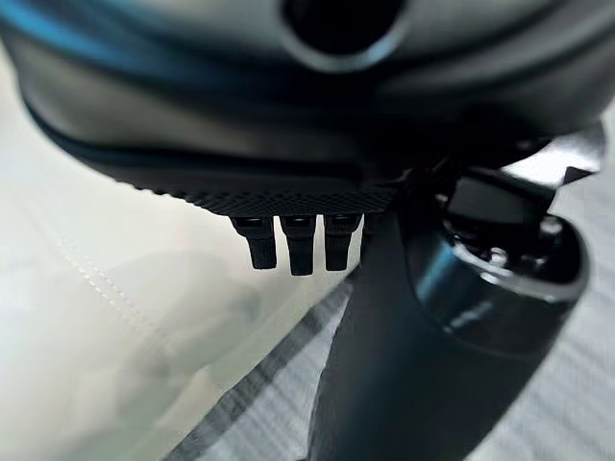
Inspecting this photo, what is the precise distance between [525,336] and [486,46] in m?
0.05

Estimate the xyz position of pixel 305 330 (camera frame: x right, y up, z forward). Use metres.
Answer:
(-0.035, -0.191, 0.622)

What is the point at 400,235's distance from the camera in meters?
0.07

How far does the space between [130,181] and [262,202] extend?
3.2 cm

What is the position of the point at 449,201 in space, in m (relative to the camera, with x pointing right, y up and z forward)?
(0.027, 0.009, 0.062)

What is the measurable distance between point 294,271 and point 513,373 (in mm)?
115

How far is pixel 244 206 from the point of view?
0.09 metres

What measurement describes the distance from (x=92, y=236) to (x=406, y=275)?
25.8 cm

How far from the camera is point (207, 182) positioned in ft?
0.23

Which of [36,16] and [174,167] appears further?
[174,167]

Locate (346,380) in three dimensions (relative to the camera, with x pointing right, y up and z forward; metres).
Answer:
(0.008, -0.043, 0.090)

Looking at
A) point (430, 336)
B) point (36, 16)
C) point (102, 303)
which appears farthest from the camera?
point (102, 303)

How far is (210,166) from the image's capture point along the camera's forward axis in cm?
6.5

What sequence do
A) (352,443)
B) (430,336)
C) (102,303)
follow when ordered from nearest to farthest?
(430,336) → (352,443) → (102,303)

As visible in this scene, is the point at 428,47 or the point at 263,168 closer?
the point at 428,47

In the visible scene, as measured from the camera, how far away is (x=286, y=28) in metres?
0.04

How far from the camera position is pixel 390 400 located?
75mm

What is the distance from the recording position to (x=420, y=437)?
75 mm

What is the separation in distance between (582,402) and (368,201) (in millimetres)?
796

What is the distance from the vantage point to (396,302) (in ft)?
0.22

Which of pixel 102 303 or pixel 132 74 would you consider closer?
pixel 132 74

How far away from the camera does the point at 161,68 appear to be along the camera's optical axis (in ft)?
0.16
